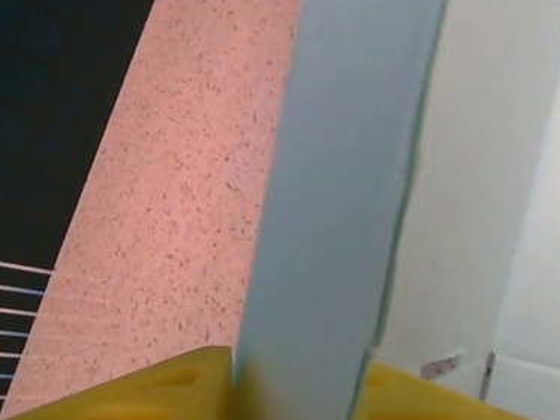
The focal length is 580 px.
Distance of the paper box at (369, 105) relative to the spot at (279, 11)? Measure in centimeters.
Answer:
30.7 centimetres
I want to know how far the paper box at (369, 105) is from the camera. Measure in centimeters.
Answer:
5.7 centimetres
How far is the spot at (247, 161) from where the picture was taken? Measure in centimeters.
Answer:
33.4 centimetres
By how much does the camera's distance to the spot at (279, 11) exceed its distance to the spot at (541, 297)? Measure in centimeters.
Answer:
16.7 centimetres
How far does the spot at (512, 347) lie from the point of view of this shot? Measure in centimeters.
Answer:
17.8 centimetres
is the spot at (327, 255) closer than 10 centimetres to the camera
Answer:
yes
